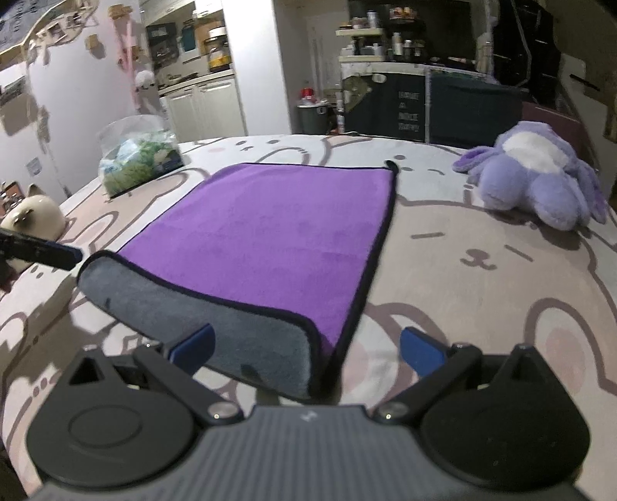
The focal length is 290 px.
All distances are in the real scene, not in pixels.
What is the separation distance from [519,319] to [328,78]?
8.317ft

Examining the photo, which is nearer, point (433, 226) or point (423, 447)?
point (423, 447)

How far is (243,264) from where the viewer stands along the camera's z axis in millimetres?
262

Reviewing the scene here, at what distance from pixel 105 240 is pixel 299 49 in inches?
89.01

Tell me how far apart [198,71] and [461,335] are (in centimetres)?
325.9

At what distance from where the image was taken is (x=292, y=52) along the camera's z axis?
5.906 feet

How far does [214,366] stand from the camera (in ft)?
0.597

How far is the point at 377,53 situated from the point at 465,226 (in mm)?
1919

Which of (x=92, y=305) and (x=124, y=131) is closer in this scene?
(x=92, y=305)

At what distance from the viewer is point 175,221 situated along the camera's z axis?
338mm

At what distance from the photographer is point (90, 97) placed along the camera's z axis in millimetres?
727

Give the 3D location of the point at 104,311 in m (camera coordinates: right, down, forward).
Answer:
(-0.210, 0.051, 0.237)

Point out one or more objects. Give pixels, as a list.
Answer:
- cream cat figurine [33, 218]

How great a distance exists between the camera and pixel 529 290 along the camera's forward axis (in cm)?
19.8

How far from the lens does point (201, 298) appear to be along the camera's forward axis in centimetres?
22.5

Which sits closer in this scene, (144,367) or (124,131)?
(144,367)

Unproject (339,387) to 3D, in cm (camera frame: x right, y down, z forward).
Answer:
(1.9, 7.8, 16.7)

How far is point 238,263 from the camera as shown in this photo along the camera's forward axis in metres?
0.264
